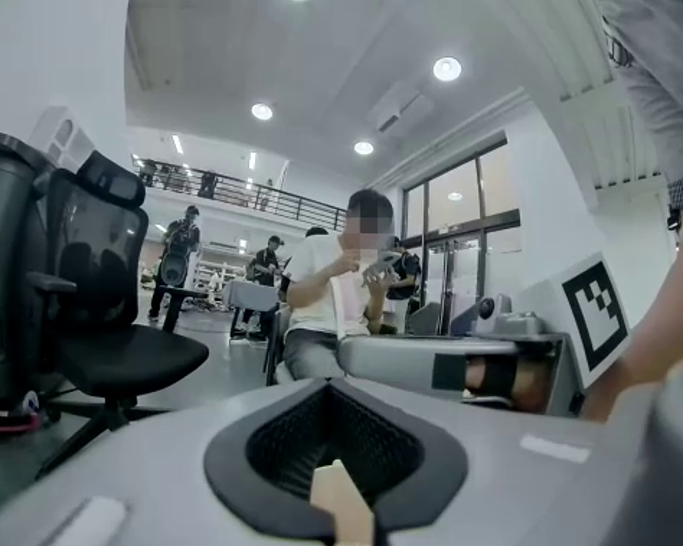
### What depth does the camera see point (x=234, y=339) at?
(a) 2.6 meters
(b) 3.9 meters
(a)

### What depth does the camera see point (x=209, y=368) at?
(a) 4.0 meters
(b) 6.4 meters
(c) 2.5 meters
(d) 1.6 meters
(d)

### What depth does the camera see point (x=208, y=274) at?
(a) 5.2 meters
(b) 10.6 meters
(a)

